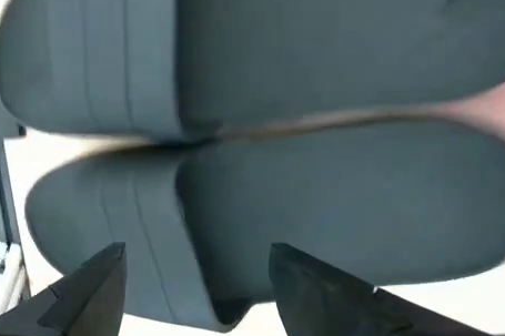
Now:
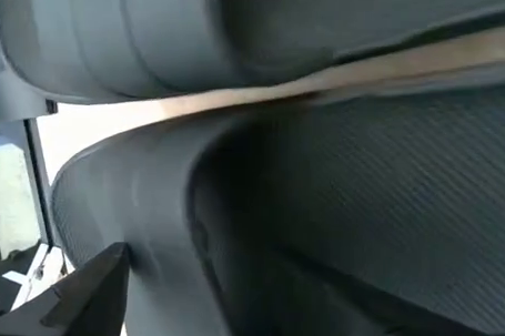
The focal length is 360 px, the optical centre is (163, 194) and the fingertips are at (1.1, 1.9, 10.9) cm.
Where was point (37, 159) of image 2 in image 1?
[1, 175]
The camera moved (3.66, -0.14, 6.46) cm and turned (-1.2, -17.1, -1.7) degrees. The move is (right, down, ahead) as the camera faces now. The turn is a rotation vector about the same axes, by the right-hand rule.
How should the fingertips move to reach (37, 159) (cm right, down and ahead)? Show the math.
In image 1: (1, 175)
Lens distortion: small
With the camera's turn undone = (1, 175) rotated by (1.2, 17.1, 1.7) degrees = (119, 166)
Parallax in x = 119 - 37 = 82 px
Pixels from centre = 119 - 163 = -44 px
Depth = (focal length · move right - pixels from centre · move ahead) / parallax = (360 · 3.66 - (-44) · 6.46) / 82 = (1317.6 - (-284.24)) / 82 = 1601.84 / 82 = 19.5 cm
Right of the camera = (x - centre x) · depth / focal length = (37 - 163) · 19.5 / 360 = -6.8 cm
Down from the camera = (y - centre y) · depth / focal length = (159 - 194) · 19.5 / 360 = -1.9 cm
Offset = (right, down, depth) - fingertips = (-6.8, -1.9, 19.5) - (1.1, 1.9, 10.9) = (-7.9, -3.8, 8.6) cm
Is that point where the fingertips would close? no
